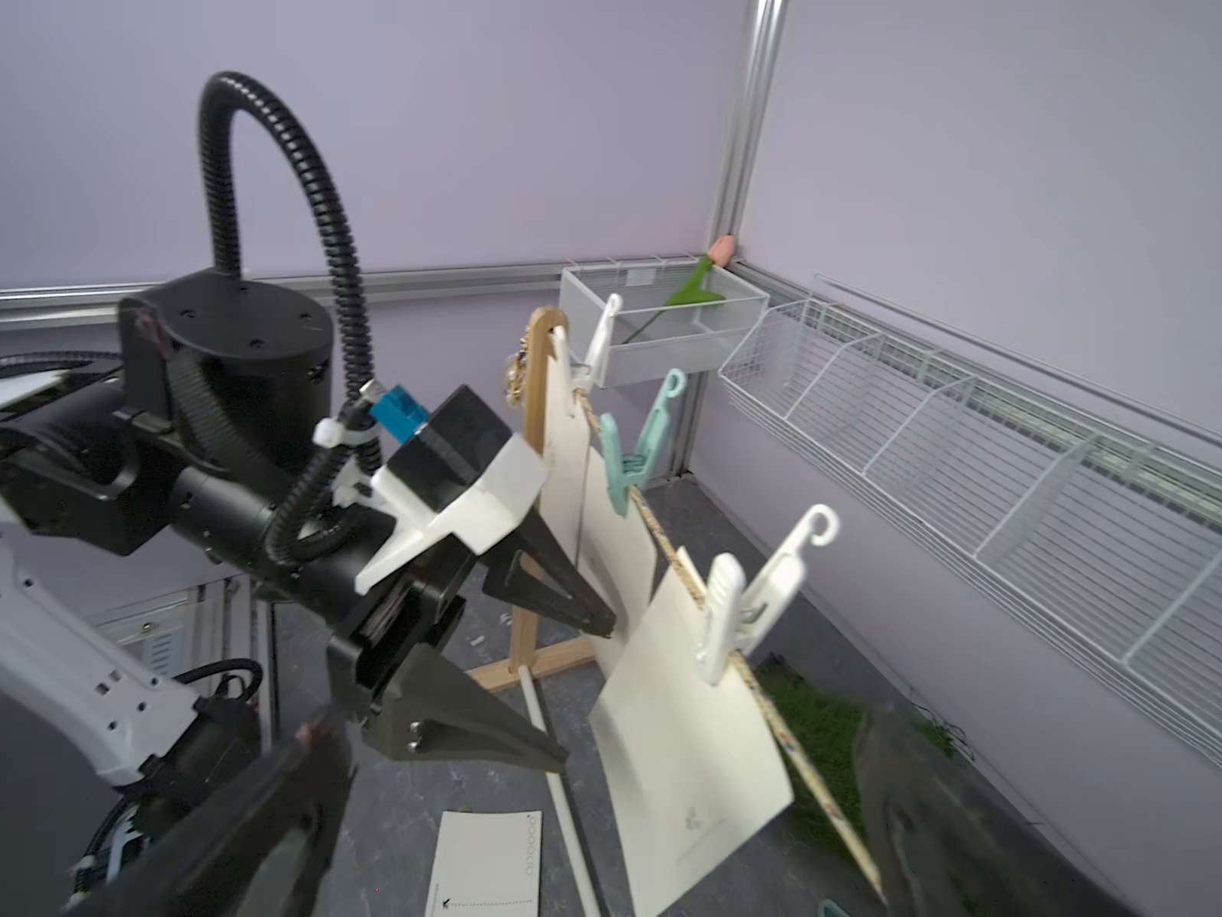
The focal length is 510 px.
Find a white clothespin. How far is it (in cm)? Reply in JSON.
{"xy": [743, 609], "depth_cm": 18.7}
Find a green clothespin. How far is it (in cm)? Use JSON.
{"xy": [626, 466], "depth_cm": 26.7}
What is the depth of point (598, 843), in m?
0.512
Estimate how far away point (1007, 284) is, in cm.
52.4
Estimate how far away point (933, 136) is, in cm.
56.6
